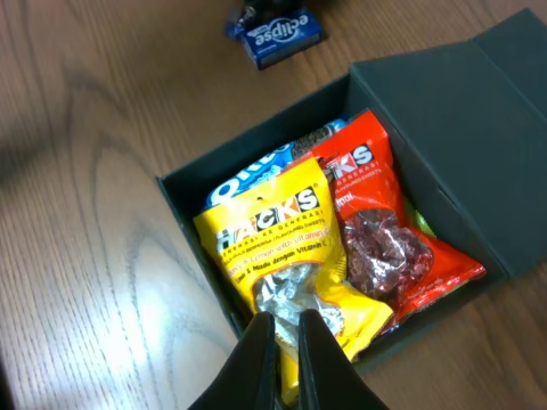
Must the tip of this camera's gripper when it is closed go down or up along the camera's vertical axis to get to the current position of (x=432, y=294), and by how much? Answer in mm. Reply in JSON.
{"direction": "down", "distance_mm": 32}

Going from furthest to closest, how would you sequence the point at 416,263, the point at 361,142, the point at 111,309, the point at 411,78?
the point at 111,309
the point at 411,78
the point at 361,142
the point at 416,263

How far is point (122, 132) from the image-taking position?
0.396m

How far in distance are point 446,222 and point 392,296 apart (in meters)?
0.072

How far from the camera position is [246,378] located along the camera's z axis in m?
0.064

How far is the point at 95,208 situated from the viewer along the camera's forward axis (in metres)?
0.375

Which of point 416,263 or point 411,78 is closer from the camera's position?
point 416,263

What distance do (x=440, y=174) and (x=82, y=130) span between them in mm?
360

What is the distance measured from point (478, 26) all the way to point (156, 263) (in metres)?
0.417

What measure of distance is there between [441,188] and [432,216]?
0.038m

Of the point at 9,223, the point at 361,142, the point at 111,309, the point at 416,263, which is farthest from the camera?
the point at 9,223

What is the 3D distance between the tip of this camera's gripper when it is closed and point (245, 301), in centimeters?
19.1

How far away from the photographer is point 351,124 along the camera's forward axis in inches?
11.88

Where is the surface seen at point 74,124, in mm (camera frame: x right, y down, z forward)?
(-216, -87, 404)

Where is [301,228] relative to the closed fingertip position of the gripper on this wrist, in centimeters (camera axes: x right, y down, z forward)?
(1.9, -1.7, 17.8)

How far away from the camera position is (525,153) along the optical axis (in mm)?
317

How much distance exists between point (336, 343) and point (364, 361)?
203 mm

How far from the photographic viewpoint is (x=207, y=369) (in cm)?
32.4

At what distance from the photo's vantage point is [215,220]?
11.98 inches

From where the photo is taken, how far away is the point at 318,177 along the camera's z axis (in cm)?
28.7

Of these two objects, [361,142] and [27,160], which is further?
[27,160]

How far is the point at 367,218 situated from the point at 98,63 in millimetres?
351

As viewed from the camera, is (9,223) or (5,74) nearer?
(9,223)

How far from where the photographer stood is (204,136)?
0.385 m

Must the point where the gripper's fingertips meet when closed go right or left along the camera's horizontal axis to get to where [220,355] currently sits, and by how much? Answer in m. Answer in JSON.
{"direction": "left", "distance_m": 0.048}

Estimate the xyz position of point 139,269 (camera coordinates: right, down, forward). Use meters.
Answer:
(-0.127, 0.061, 0.354)

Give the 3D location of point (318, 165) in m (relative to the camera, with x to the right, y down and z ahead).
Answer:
(0.036, -0.031, 0.291)
